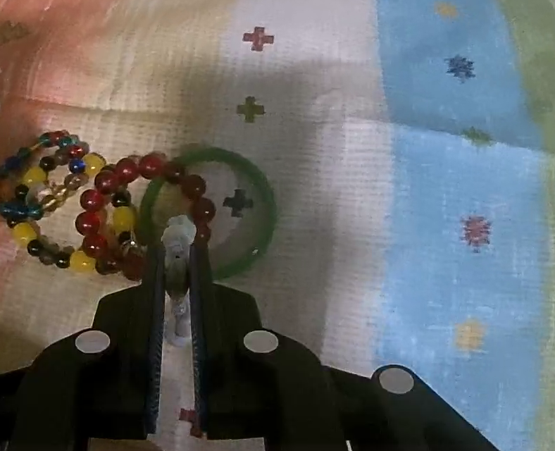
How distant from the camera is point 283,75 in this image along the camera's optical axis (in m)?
0.257

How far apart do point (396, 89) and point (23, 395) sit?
0.258 m

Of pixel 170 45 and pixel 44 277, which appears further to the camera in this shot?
pixel 170 45

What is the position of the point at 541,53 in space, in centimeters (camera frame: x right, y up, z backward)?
(22.6, 12.5, -28.9)

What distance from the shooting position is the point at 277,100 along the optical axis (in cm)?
25.0

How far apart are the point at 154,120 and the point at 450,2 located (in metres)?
0.248

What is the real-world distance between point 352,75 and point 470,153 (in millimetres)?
90

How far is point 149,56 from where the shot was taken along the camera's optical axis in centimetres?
25.6

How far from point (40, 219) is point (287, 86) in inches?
6.53

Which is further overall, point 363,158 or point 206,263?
point 363,158

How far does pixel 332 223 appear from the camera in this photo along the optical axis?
0.230m

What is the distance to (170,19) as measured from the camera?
10.52 inches

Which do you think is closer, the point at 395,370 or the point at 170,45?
the point at 395,370

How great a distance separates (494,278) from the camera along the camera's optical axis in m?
0.229

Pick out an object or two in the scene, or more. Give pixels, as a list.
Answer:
- multicoloured bead bracelet (36, 180)
- smooth green bangle (258, 184)
- dark red bead bracelet (137, 204)

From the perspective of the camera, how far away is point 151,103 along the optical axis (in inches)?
9.68

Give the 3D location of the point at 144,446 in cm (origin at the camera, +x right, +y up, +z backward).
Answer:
(-5.9, -11.3, -19.0)

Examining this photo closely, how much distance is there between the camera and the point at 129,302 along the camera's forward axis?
9.3 centimetres
